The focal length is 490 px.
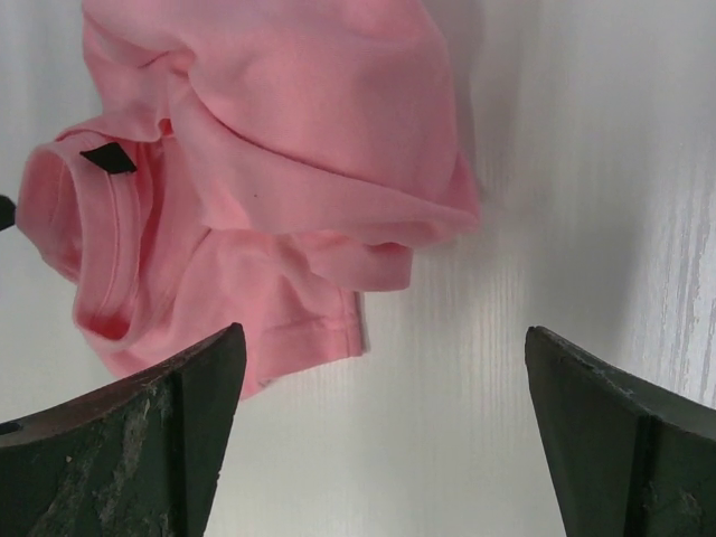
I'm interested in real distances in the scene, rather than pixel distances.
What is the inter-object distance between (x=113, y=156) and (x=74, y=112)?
97mm

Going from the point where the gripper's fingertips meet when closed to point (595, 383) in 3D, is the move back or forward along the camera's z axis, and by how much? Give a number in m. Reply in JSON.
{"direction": "back", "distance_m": 0.054}

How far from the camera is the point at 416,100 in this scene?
0.532ft

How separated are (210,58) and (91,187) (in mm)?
102

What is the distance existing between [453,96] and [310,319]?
121 mm

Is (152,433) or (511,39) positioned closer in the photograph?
(152,433)

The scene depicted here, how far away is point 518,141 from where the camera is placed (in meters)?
0.183

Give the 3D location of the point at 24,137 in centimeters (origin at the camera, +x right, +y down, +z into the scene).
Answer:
(-21.1, -8.3, 32.3)

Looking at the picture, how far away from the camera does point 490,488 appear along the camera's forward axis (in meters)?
0.210

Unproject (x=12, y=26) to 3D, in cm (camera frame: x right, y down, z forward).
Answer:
(-21.0, -14.8, 31.2)

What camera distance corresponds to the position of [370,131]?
0.519 feet

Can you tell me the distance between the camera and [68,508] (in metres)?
0.070

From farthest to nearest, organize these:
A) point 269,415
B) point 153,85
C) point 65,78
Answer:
point 65,78 → point 269,415 → point 153,85

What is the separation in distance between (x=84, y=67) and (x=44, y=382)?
0.216 meters

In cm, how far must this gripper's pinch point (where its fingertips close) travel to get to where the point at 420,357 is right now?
7.3

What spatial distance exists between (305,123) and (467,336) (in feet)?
0.358

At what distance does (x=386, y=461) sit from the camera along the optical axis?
233mm

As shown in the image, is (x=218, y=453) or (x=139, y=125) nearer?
(x=218, y=453)

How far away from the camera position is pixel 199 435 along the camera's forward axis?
0.115m

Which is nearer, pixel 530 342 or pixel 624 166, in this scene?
pixel 530 342

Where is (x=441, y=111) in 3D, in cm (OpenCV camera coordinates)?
(3.0, -5.5, 16.9)

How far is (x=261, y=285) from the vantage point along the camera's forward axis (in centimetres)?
23.7

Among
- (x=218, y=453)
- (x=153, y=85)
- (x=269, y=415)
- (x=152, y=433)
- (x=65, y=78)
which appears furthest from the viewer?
(x=65, y=78)

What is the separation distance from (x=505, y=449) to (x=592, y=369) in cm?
11.7

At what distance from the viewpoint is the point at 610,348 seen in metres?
0.178

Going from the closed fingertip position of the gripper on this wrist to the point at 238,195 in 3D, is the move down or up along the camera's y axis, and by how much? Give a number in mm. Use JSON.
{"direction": "up", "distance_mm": 48}

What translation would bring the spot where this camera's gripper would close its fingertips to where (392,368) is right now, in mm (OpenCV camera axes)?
(8, 25, 76)
